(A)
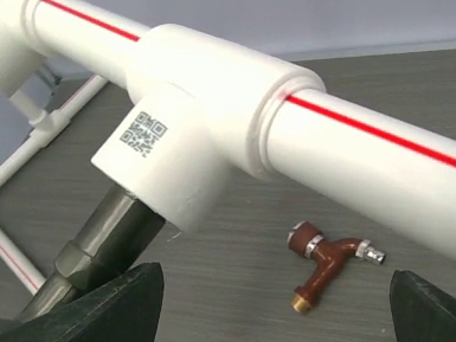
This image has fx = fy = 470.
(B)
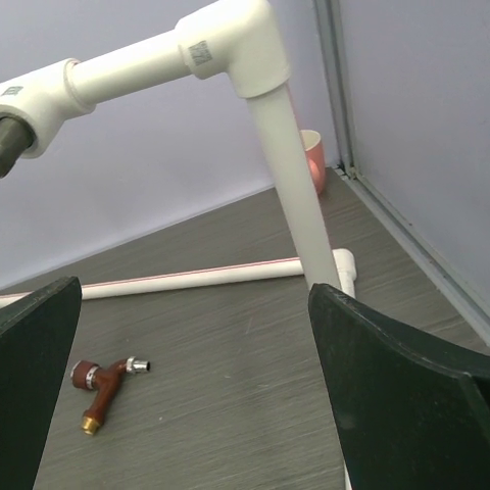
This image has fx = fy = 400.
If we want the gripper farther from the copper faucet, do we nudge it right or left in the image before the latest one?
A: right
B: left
B
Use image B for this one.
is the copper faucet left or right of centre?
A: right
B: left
B
